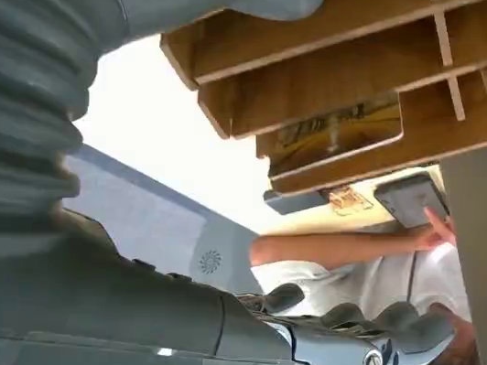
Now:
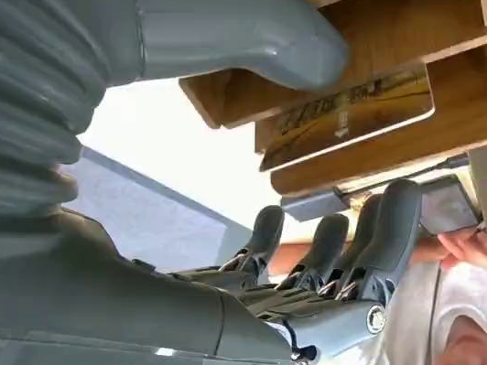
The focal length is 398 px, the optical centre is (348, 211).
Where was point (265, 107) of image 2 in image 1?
[268, 123]
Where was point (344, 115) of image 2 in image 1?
[334, 134]
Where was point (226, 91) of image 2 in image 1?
[233, 109]
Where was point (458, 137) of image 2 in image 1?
[423, 150]
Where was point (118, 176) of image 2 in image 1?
[92, 169]
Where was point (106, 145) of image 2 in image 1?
[102, 144]
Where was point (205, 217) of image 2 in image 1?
[182, 211]
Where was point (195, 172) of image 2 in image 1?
[185, 169]
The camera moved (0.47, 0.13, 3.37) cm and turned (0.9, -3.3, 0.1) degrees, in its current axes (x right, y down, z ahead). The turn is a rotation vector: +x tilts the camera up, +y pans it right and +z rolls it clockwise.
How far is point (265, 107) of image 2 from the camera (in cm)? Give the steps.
In image 1: (268, 123)
Lens distortion: small
Without the rotation = (268, 123) rotated by (-0.9, 3.3, -0.1) degrees = (292, 130)
Parallax in x = 292 - 265 = 27 px
Pixels from centre = 292 - 348 = -56 px
Depth = (focal length · move right - pixels from centre · move ahead) / parallax = (398 · 0.47 - (-56) · 3.37) / 27 = (187.06 - (-188.72)) / 27 = 375.78 / 27 = 13.9 cm
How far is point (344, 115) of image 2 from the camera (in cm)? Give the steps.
In image 1: (334, 134)
Lens distortion: small
Without the rotation = (334, 134) rotated by (-0.9, 3.3, -0.1) degrees = (357, 141)
Parallax in y = 141 - 115 = 26 px
Pixels from centre = 141 - 211 = -70 px
Depth = (focal length · move down - pixels from centre · move ahead) / parallax = (398 · 0.13 - (-70) · 3.37) / 26 = (51.74 - (-235.9)) / 26 = 287.64 / 26 = 11.1 cm
